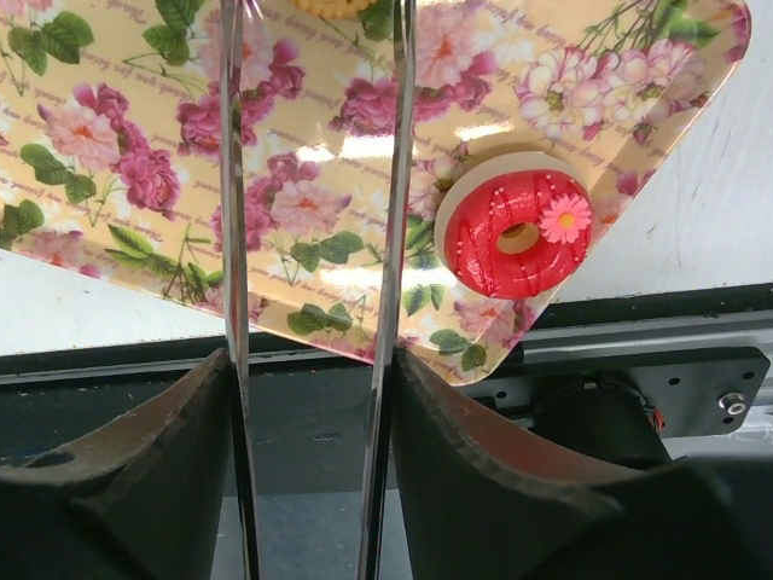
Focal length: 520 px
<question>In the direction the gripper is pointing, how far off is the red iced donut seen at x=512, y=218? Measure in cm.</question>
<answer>8.0 cm</answer>
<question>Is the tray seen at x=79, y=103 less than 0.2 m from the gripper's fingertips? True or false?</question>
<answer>true</answer>
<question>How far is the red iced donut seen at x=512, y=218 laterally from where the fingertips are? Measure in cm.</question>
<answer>right by 8.2 cm</answer>
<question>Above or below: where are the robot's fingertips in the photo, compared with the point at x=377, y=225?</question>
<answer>below</answer>
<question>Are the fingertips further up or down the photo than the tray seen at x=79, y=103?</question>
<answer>down</answer>
